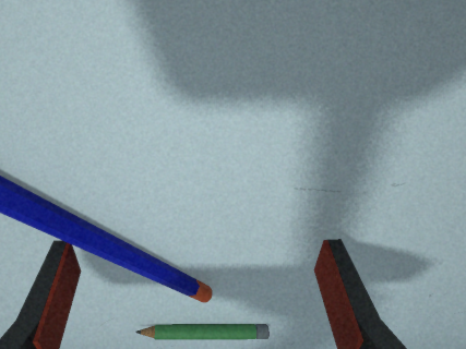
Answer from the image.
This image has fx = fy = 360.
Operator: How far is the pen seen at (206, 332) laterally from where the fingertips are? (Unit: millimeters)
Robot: Right: 7 mm.
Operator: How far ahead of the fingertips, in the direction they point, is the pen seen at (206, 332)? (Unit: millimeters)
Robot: About 46 mm.
